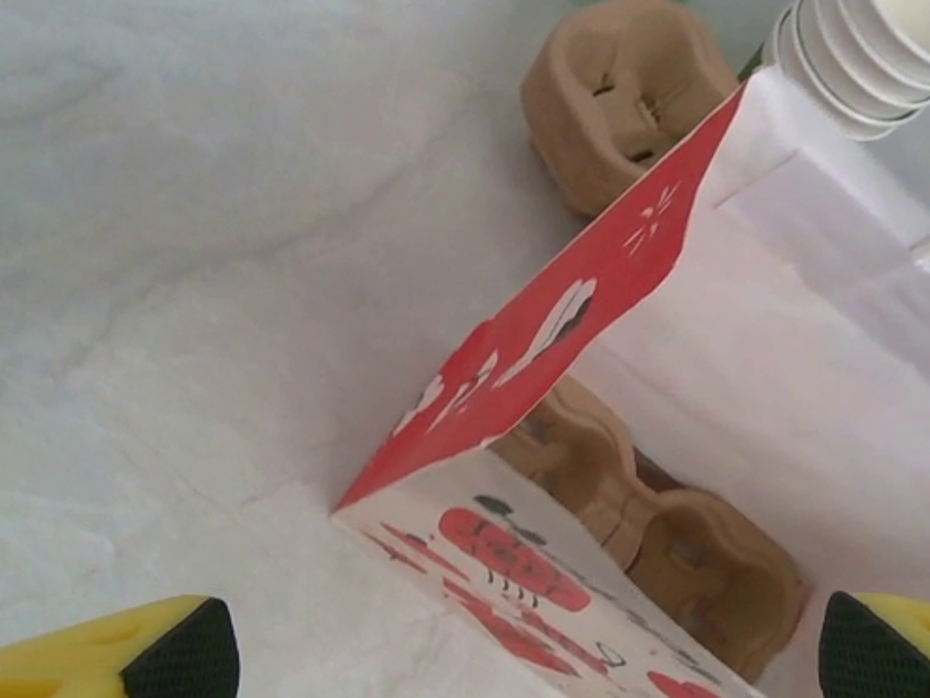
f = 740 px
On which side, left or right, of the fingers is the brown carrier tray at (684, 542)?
right

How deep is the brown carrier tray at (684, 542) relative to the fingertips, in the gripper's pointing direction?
about 23.3 cm

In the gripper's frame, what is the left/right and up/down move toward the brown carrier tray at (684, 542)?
right by 8.4 cm, down by 18.3 cm

